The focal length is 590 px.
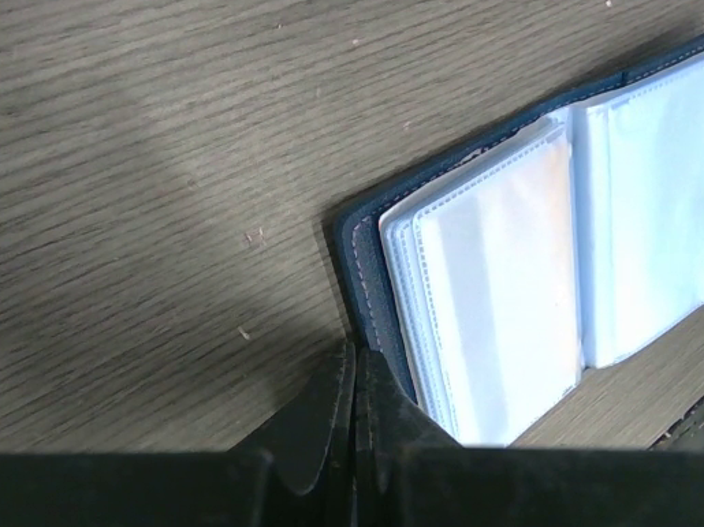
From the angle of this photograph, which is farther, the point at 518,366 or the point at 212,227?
the point at 518,366

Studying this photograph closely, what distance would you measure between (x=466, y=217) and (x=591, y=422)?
0.476ft

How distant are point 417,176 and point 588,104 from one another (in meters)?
0.057

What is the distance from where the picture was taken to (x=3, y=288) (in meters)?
0.102

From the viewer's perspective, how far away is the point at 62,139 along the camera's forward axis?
0.331 feet

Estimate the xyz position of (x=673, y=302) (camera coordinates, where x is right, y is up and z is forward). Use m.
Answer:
(0.115, -0.014, 0.207)

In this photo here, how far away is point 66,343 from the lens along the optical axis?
111mm

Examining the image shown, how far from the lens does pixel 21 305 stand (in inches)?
4.12

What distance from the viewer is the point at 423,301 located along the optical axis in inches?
5.66

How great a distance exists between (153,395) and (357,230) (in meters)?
0.057

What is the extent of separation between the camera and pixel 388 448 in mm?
82

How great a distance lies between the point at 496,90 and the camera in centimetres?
15.4

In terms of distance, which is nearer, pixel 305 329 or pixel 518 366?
pixel 305 329

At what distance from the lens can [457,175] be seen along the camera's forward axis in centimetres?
14.5

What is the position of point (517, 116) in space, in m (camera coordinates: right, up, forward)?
(0.045, 0.039, 0.159)

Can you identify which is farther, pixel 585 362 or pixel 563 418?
pixel 563 418

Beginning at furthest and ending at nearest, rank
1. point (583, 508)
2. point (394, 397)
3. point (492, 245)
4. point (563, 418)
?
point (563, 418)
point (492, 245)
point (394, 397)
point (583, 508)

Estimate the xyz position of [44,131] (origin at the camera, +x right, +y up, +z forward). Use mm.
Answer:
(-51, 22, 99)

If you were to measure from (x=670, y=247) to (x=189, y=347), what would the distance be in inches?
6.28

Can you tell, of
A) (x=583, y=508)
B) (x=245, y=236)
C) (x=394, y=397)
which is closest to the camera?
(x=583, y=508)

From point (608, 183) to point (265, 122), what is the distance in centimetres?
10.4

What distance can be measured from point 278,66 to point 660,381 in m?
0.238

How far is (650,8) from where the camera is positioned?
180 millimetres
